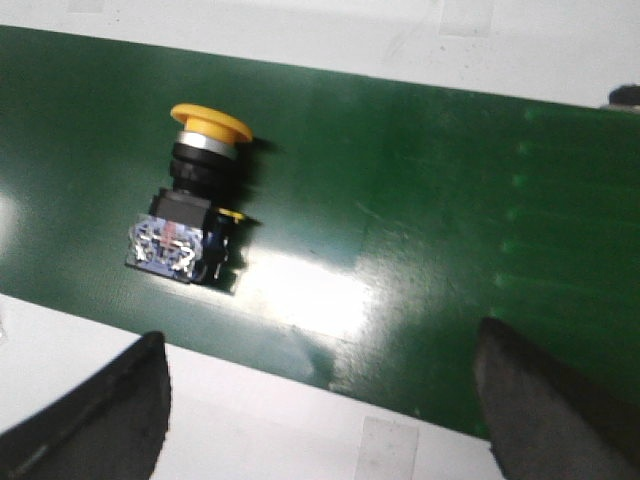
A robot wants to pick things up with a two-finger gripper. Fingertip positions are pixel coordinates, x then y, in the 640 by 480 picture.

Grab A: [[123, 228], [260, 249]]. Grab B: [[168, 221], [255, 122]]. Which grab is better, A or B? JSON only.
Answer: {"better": "A", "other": "finger_hits_object"}

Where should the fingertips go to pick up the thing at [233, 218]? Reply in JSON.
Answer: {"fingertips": [[151, 194], [259, 242]]}

